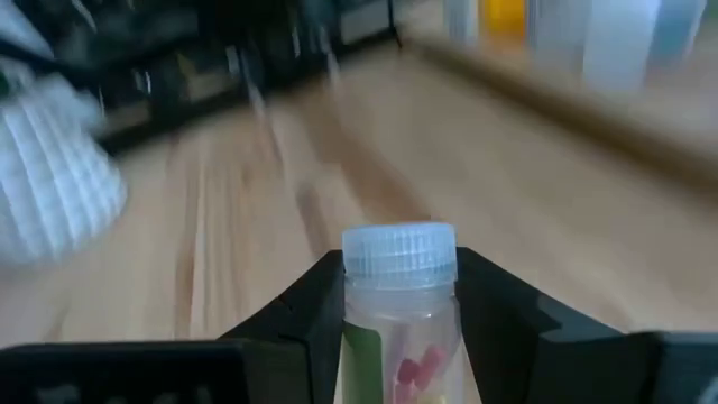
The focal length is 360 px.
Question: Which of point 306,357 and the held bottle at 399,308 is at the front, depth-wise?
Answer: Point 306,357

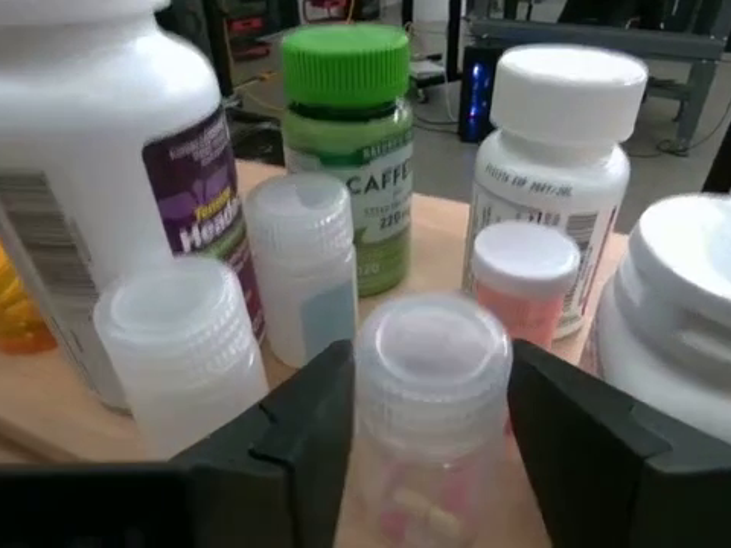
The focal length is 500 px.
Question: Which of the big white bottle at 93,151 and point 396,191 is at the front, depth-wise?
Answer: The big white bottle at 93,151

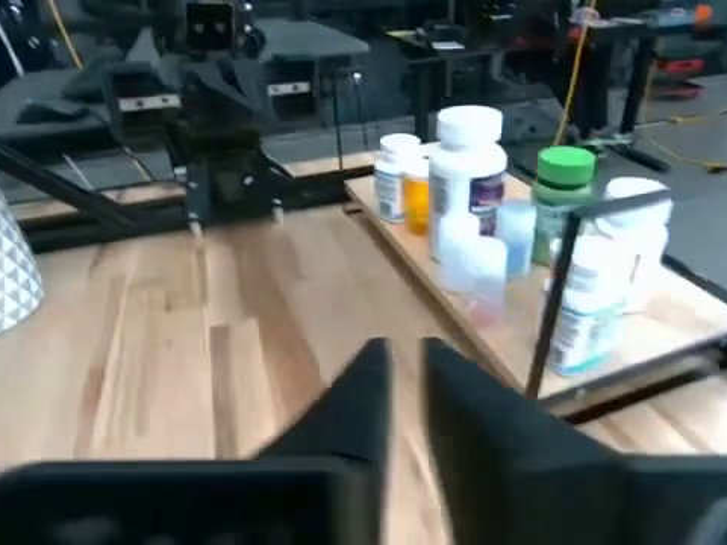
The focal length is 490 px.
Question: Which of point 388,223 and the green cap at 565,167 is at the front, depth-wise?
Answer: The green cap at 565,167

